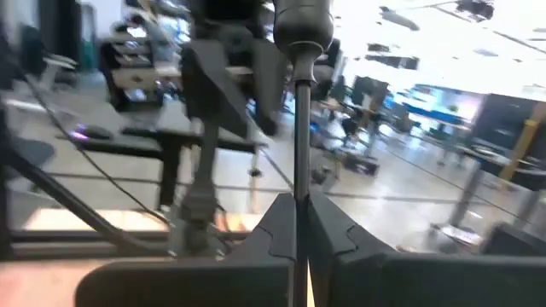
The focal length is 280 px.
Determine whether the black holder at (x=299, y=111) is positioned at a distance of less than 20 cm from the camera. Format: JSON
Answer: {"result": true}
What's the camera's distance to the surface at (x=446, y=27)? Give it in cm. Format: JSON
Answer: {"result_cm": 452.1}
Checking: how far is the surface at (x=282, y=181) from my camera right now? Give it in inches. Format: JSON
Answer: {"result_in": 135.2}
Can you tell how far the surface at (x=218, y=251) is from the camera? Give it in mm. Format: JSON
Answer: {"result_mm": 641}
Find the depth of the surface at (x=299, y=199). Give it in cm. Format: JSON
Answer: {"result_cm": 9.6}
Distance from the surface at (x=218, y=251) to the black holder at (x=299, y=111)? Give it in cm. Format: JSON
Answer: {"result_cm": 60.4}
